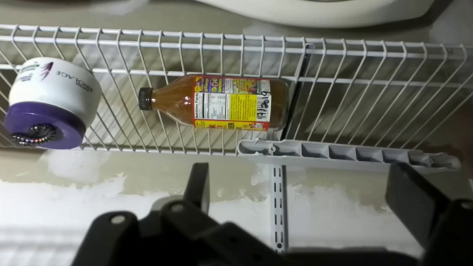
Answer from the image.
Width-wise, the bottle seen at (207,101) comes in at 65mm.
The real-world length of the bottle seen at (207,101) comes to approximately 189mm.
